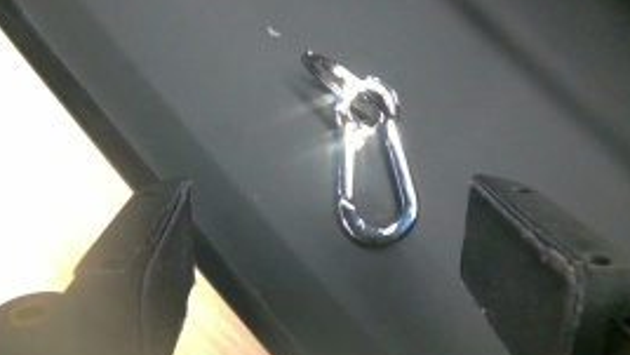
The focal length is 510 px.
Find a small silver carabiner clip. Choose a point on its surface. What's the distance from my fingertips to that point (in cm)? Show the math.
Where the fingertips would meet: pixel (323, 222), depth ≈ 11.2 cm
Small silver carabiner clip: pixel (365, 99), depth ≈ 15.6 cm
Forward = object depth − fingertip depth = 15.6 − 11.2 = 4.4 cm
Right of the fingertips ≈ 1.6 cm
Down from the fingertips ≈ -3.4 cm
Distance = √(forward² + right² + down²) = √(4.4² + 1.6² + (-3.4)²) = 5.8 cm
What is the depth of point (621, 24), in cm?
15.5
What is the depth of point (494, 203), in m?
0.090
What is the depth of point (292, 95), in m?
0.157
